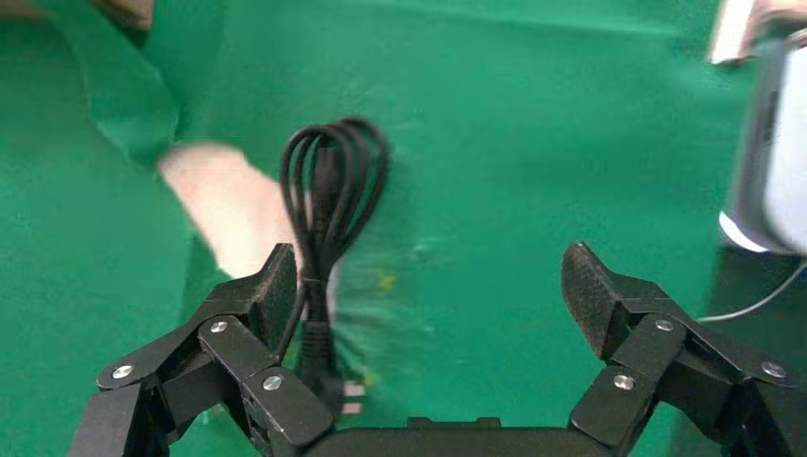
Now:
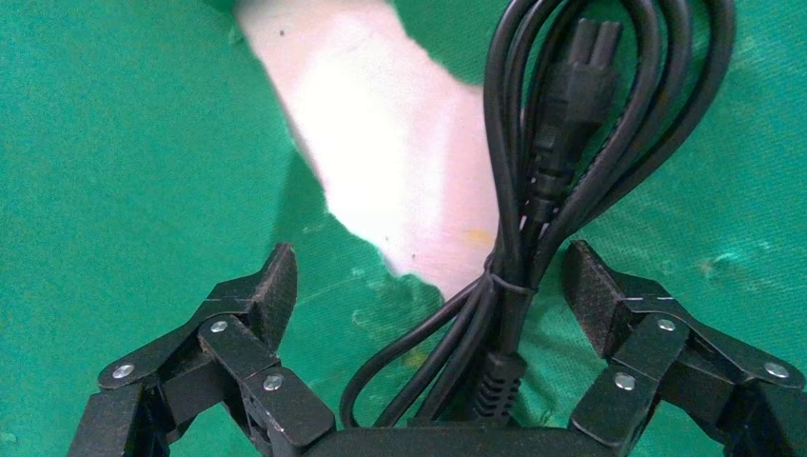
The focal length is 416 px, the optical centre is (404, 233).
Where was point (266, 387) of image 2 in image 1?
on the gripper
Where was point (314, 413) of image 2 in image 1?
on the gripper
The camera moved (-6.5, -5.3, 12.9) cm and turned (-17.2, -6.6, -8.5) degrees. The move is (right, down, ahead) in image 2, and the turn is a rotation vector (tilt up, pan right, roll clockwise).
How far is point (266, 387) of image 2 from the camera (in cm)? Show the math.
In image 1: it moves with the camera, so can't triangulate
Estimated depth ≈ 8.5 cm
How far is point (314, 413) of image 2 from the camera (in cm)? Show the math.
In image 1: it moves with the camera, so can't triangulate
Estimated depth ≈ 7.8 cm
